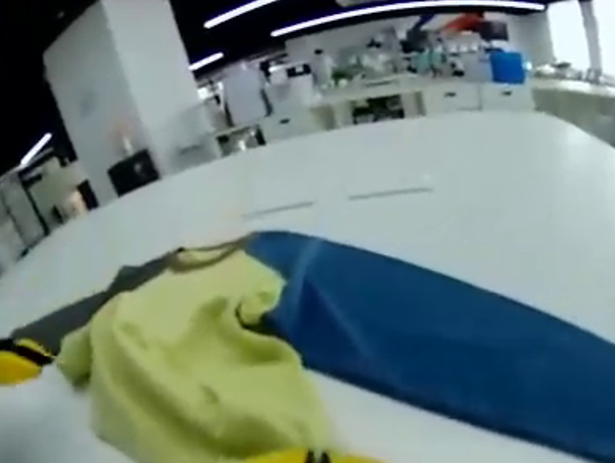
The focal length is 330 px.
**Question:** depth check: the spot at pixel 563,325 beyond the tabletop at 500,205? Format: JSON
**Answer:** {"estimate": false}

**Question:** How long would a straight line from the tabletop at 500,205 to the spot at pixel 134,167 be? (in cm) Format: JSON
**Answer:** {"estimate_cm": 265.9}

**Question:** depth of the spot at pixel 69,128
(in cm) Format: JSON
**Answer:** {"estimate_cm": 250.9}

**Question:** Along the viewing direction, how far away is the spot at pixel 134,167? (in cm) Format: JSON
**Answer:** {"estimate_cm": 239.2}

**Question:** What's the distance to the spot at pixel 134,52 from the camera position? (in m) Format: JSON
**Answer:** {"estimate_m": 2.317}

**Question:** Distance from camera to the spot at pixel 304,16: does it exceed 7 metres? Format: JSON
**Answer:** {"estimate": false}

